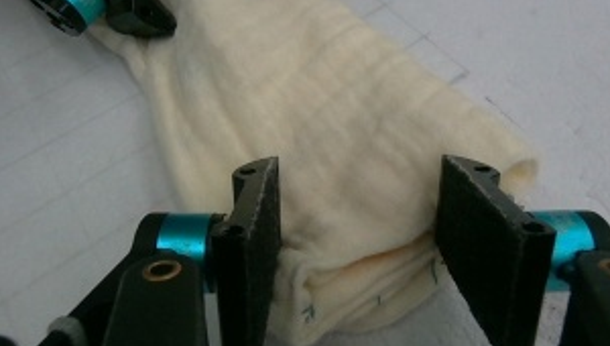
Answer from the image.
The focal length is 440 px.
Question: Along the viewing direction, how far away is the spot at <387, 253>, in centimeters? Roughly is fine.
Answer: 9 centimeters

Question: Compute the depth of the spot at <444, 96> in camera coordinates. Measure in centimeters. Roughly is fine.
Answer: 11 centimeters

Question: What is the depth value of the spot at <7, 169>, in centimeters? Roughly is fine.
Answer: 13 centimeters

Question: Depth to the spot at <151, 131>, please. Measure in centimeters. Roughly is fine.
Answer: 13 centimeters

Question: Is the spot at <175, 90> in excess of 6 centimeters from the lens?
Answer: yes

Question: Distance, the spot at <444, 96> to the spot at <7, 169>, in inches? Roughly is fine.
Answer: 5 inches

